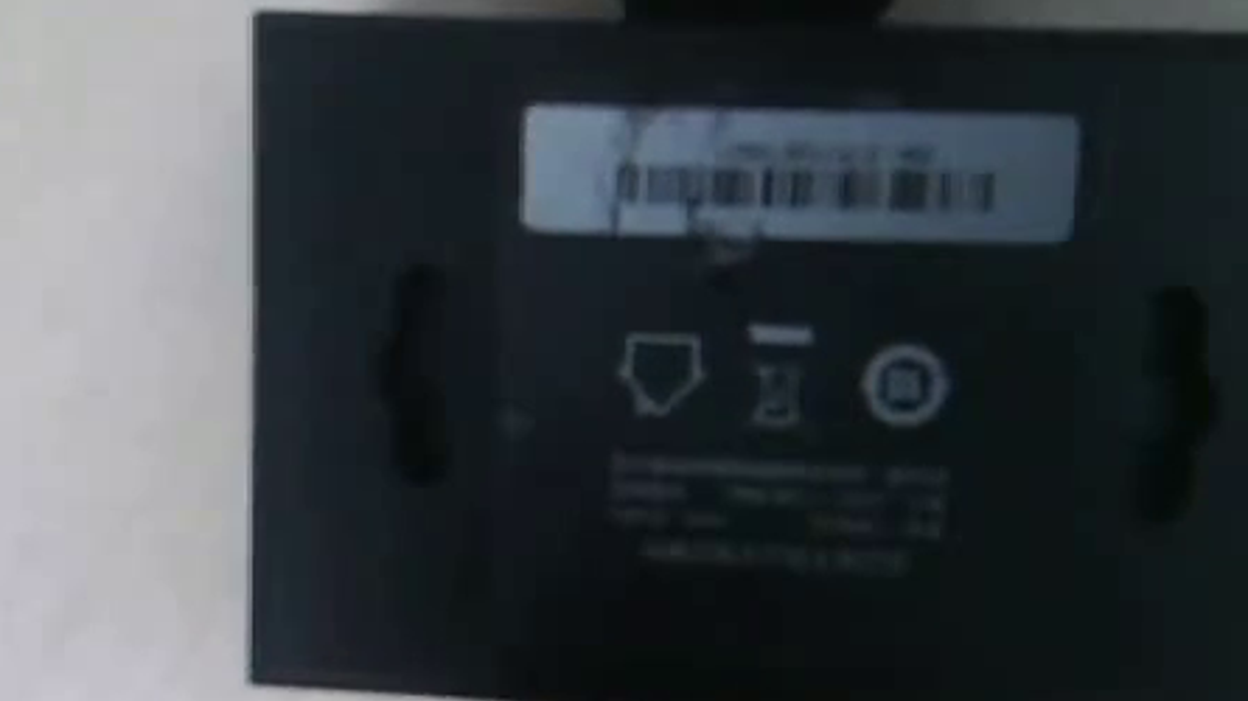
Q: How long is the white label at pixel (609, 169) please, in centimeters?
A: 4 centimeters, roughly.
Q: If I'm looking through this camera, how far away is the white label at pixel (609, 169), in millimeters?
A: The white label at pixel (609, 169) sits about 105 millimeters away.
